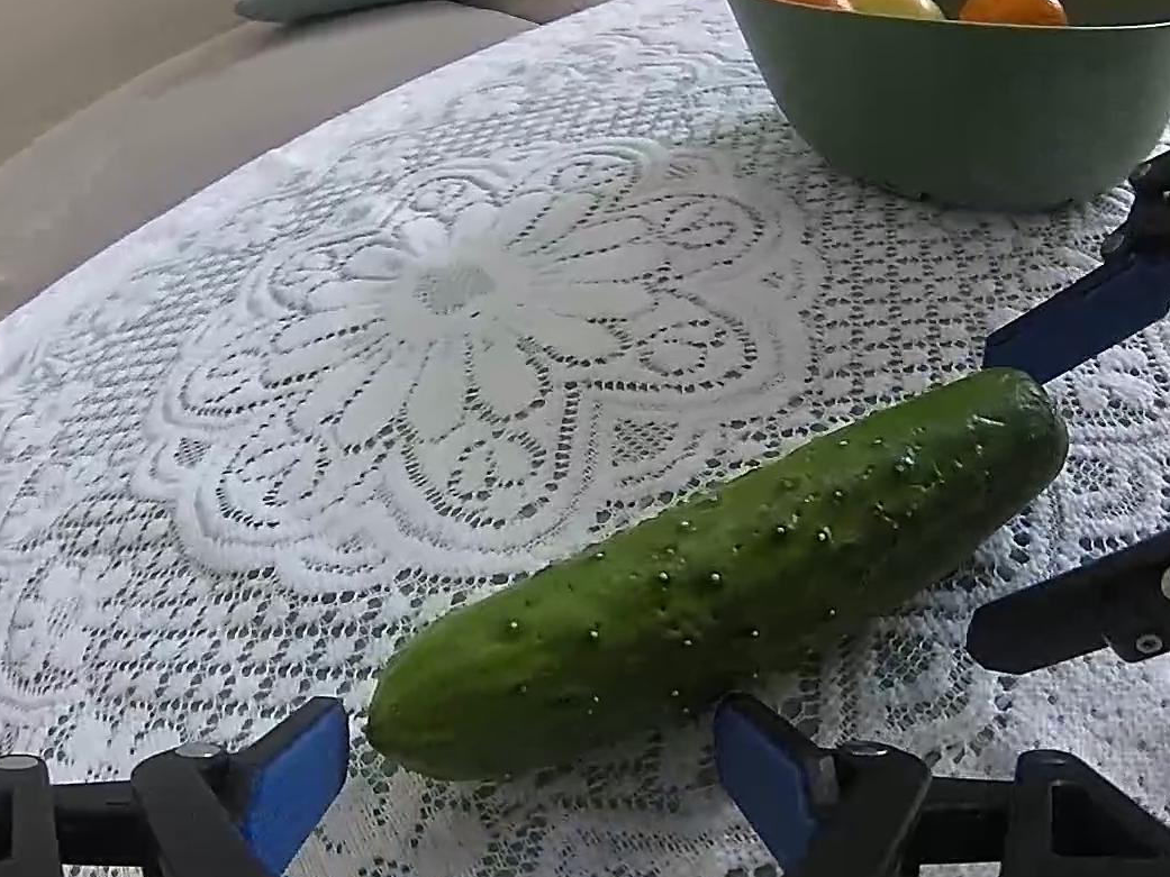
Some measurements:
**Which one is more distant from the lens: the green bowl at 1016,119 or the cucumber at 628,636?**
green bowl

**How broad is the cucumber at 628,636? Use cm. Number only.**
3.4

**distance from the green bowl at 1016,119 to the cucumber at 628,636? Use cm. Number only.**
20.5

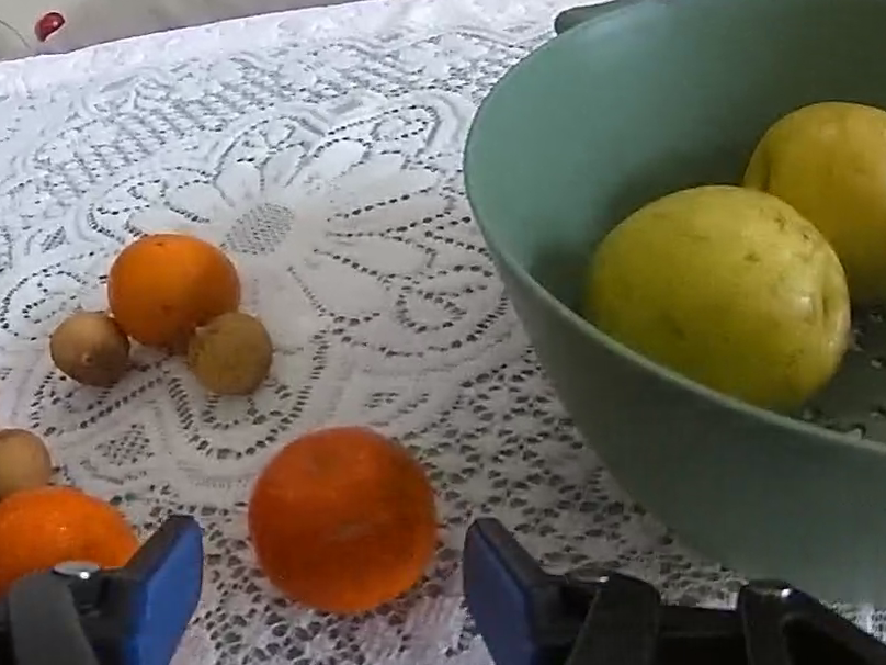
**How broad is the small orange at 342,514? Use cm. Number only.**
4.2

